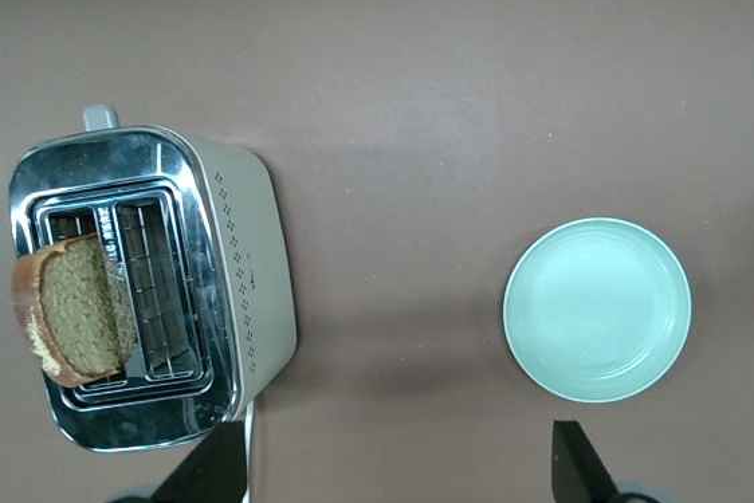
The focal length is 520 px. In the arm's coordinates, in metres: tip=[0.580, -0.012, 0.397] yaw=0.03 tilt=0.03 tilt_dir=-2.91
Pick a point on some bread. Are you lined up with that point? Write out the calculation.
Bread: pixel (63, 299)
Spot straight below the gripper: (435, 256)
Error right in the image ≈ -0.255 m
Error up in the image ≈ 0.003 m
Image right, in the arm's axes = (cos(yaw), sin(yaw)) = (cos(0.03), sin(0.03)) = (1.000, 0.030)
Image up, in the arm's axes = (-sin(yaw), cos(yaw)) = (-0.030, 1.000)
Move = error right × image right + error up × image up = -0.255 × (1.000, 0.030) + 0.003 × (-0.030, 1.000) = (-0.255, -0.005) m
Goal = tip + move = (0.580, -0.012) + (-0.255, -0.005) = (0.325, -0.017) m
Distance to move = √((-0.255)² + (-0.005)²) = 0.255 m
Lined up (within 0.02 m)? 0.255 ≥ 0.02, so no
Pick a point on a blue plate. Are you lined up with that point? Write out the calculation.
Blue plate: pixel (597, 299)
Spot straight below the gripper: (435, 256)
Error right in the image ≈ 0.175 m
Error up in the image ≈ -0.049 m
Image right, in the arm's axes = (cos(yaw), sin(yaw)) = (cos(0.03), sin(0.03)) = (1.000, 0.030)
Image up, in the arm's axes = (-sin(yaw), cos(yaw)) = (-0.030, 1.000)
Move = error right × image right + error up × image up = 0.175 × (1.000, 0.030) + (-0.049) × (-0.030, 1.000) = (0.176, -0.044) m
Goal = tip + move = (0.580, -0.012) + (0.176, -0.044) = (0.756, -0.056) m
Distance to move = √(0.176² + (-0.044)²) = 0.181 m
Lined up (within 0.02 m)? 0.181 ≥ 0.02, so no
